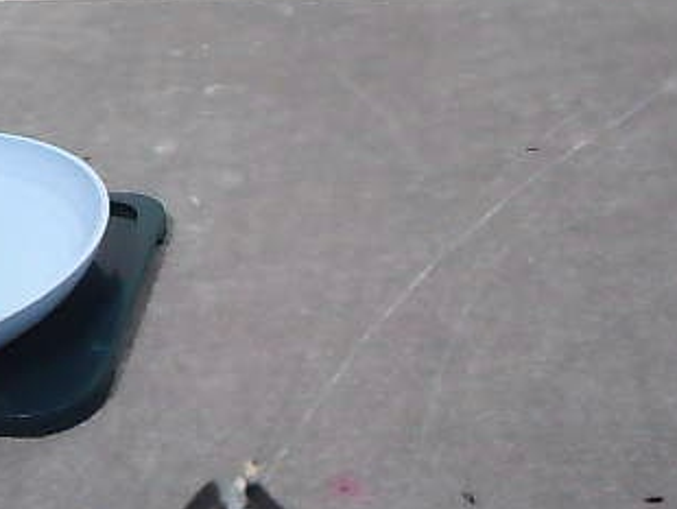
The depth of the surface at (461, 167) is 50 cm.
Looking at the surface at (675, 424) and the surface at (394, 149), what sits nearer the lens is the surface at (675, 424).
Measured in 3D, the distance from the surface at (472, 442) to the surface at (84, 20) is 51 cm.
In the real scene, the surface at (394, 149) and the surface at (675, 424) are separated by 23 cm, point to point.
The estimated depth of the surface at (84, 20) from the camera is 71 cm.
